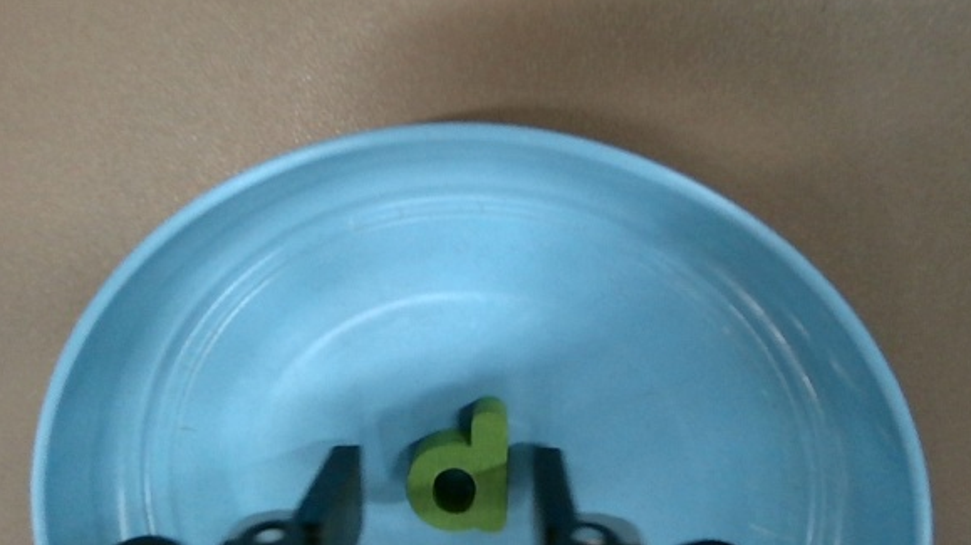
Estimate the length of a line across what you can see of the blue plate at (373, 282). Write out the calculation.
Physical size: about 17.6 cm
Edge pixels: (49, 391), (897, 388)
Size in the image = sqrt((897 - 49)^2 + (391 - 388)^2) = 848 px
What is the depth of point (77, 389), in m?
0.14
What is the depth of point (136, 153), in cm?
15.3
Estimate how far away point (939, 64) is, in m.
0.14
